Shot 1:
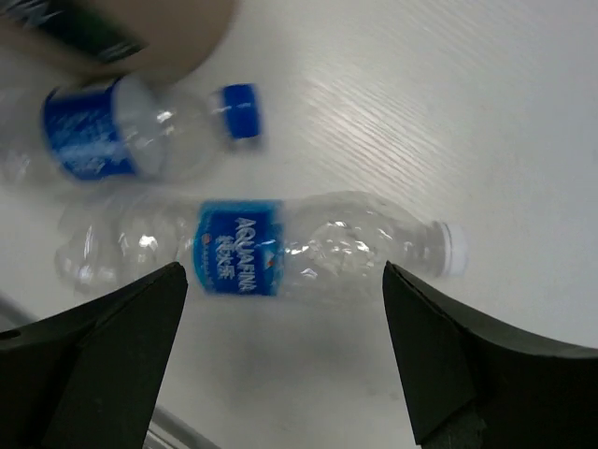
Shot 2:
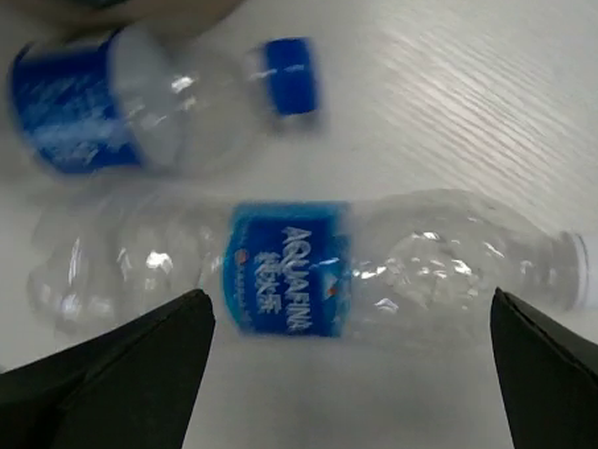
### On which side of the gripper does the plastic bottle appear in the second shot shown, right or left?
left

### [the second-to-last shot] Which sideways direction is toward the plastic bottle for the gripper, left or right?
left

